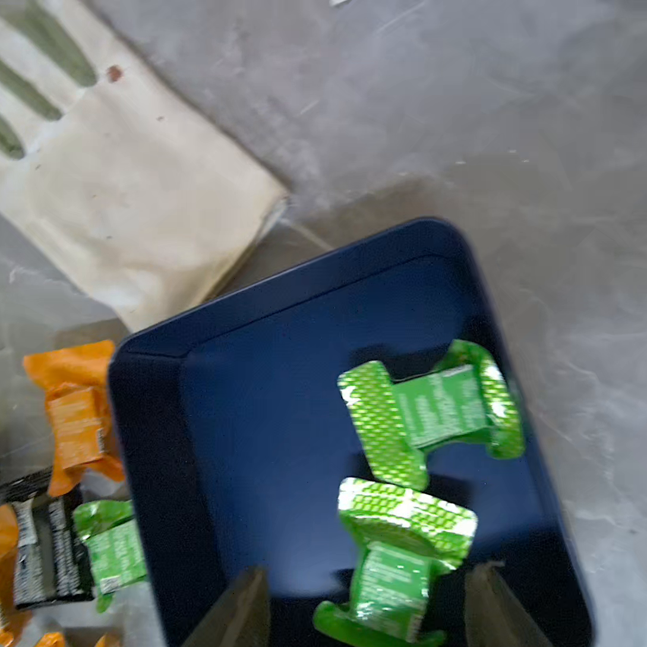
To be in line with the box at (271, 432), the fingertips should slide 5.2 centimetres left.
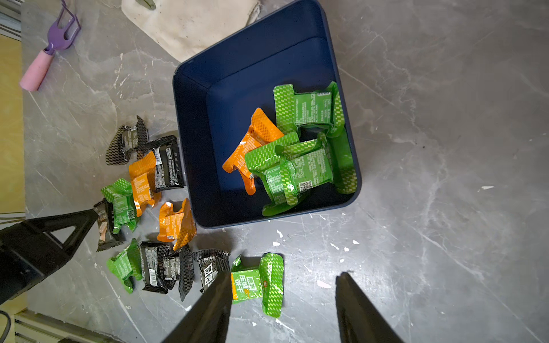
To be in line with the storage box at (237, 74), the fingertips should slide 5.8 centimetres left.
